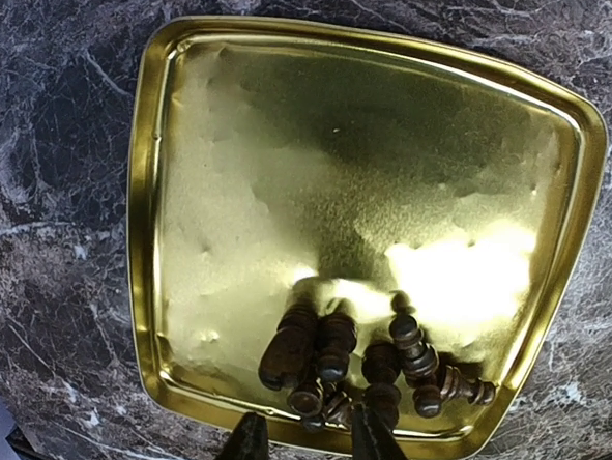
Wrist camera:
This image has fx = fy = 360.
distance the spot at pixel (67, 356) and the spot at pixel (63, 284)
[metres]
0.054

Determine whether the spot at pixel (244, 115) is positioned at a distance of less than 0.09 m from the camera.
No.

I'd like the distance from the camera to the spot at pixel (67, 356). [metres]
0.175

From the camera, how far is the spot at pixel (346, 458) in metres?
0.168

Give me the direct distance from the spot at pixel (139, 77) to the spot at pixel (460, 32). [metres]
0.119

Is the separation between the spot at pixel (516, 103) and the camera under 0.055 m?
No.

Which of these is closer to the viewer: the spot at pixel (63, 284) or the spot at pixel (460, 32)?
spot at pixel (460, 32)

